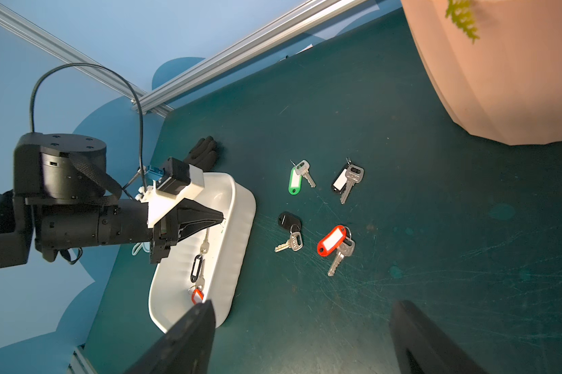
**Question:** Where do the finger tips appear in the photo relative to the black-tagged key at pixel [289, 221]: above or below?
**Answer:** below

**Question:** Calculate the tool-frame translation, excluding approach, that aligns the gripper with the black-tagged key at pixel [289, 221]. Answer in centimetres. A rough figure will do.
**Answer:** left: 2 cm, down: 12 cm

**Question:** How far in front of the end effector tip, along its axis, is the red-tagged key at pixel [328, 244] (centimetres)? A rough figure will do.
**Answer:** 19 cm

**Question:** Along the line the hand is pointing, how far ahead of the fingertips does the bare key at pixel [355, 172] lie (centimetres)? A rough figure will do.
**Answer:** 24 cm

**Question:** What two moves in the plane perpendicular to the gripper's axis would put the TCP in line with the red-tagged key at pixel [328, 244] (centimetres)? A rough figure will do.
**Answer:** right: 4 cm, down: 11 cm

